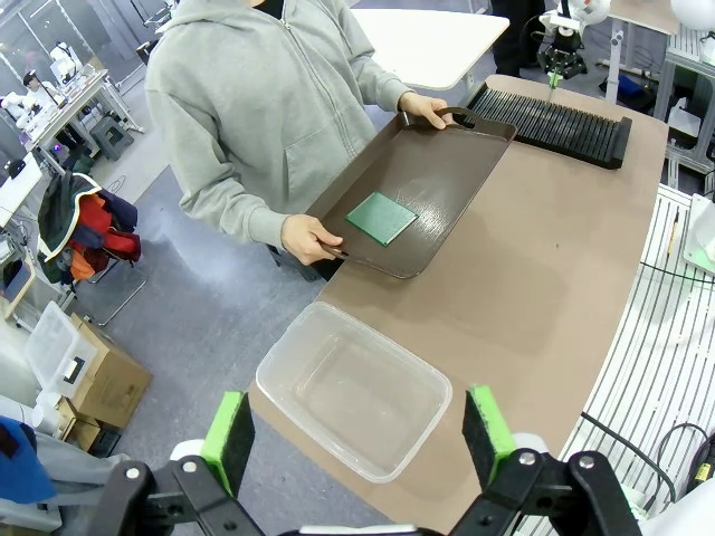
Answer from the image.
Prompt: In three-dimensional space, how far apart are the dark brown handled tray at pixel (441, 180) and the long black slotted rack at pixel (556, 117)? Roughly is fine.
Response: 51cm

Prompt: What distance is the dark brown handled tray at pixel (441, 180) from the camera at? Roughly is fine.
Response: 73cm

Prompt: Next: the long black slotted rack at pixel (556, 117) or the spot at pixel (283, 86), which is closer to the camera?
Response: the spot at pixel (283, 86)

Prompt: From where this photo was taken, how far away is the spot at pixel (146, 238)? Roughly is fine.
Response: 271cm

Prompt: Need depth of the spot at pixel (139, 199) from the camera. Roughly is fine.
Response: 304cm

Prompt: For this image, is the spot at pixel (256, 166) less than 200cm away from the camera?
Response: yep

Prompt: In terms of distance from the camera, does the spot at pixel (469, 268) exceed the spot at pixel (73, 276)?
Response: nope

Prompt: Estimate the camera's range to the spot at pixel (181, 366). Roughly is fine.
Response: 201cm

